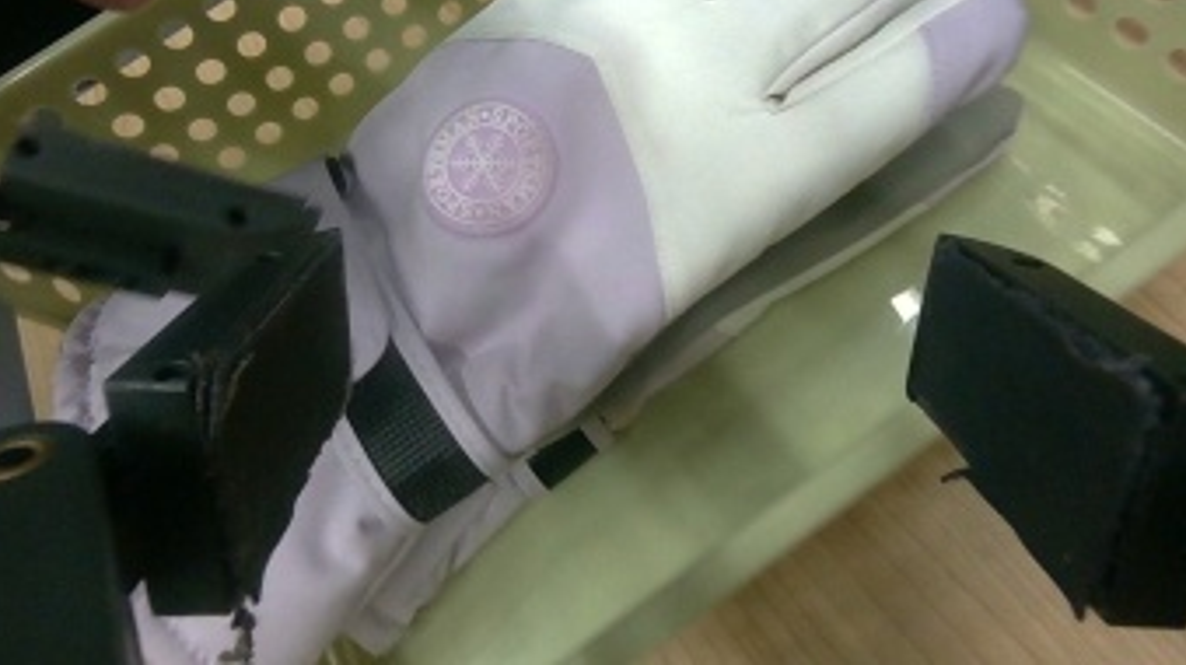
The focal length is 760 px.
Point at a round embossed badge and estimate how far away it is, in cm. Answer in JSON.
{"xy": [491, 152], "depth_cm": 16.2}
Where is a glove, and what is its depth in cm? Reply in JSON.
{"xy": [739, 40], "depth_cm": 16.0}
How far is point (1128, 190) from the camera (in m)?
0.198
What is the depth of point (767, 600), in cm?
17.6
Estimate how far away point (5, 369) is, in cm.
16.7
